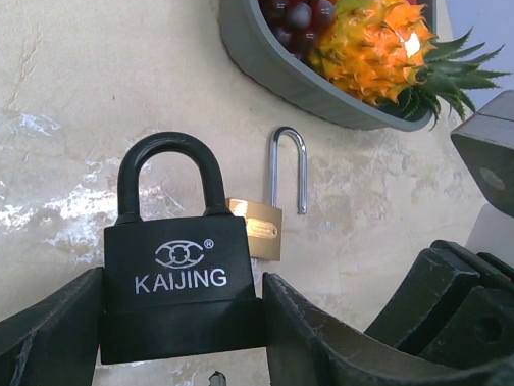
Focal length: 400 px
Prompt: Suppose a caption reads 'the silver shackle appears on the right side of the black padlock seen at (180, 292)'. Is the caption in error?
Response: No

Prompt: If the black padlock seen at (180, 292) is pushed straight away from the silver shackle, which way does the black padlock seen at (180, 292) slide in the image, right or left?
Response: Left

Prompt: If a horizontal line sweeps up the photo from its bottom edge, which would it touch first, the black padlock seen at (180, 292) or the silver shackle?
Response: The black padlock

